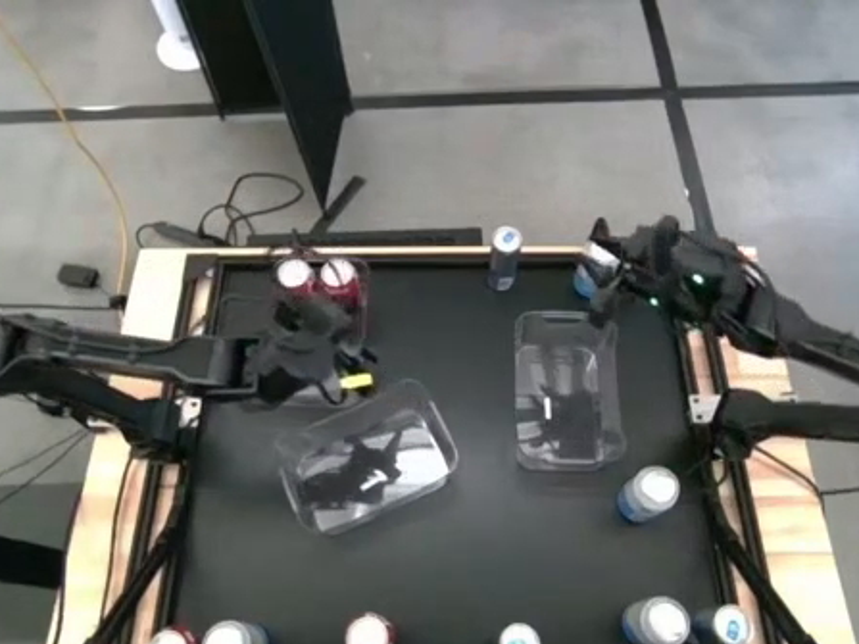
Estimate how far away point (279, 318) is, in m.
0.850
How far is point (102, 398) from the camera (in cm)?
82.5
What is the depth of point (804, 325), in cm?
71.5
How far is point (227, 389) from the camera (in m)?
0.721
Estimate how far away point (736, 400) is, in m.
0.915
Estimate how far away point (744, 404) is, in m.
0.899
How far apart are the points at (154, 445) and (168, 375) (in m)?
0.252
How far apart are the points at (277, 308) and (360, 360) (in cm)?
14.2
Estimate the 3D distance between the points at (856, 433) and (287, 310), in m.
0.757
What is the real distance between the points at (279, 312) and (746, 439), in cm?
70.3
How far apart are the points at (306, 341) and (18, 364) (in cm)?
31.1
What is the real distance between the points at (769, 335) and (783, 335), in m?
0.016
